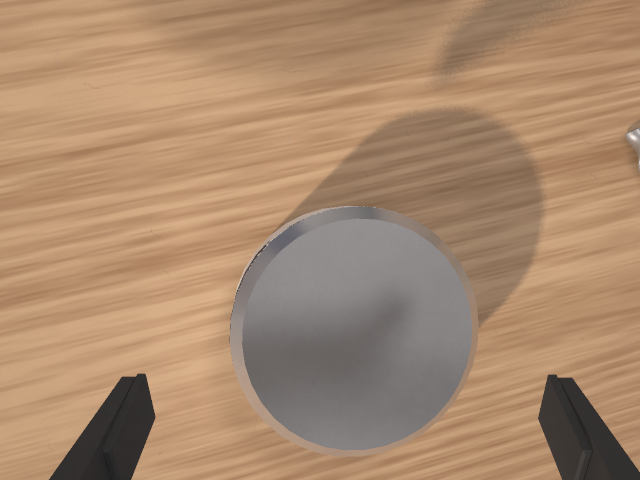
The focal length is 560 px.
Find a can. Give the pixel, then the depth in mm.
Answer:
[353, 330], 182 mm

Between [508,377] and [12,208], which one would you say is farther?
[508,377]

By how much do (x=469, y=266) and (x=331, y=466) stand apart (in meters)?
0.097

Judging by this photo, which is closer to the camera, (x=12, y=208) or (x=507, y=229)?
(x=12, y=208)

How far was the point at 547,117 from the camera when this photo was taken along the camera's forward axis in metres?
0.223

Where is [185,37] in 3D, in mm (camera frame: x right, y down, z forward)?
(-49, -74, 204)

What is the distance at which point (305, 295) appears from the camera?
18.0cm

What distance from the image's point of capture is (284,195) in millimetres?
212

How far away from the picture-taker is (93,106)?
202mm

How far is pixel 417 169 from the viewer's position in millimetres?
218

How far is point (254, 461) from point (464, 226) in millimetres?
123

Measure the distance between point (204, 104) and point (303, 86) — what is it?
3.7 cm

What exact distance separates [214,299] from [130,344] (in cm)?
3.4

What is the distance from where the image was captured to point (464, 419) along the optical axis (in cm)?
22.6

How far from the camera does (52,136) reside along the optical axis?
0.201m

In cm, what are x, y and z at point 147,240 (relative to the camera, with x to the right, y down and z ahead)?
(-6.3, 0.0, 20.7)

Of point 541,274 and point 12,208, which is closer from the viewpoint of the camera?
point 12,208

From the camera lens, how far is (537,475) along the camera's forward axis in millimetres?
231
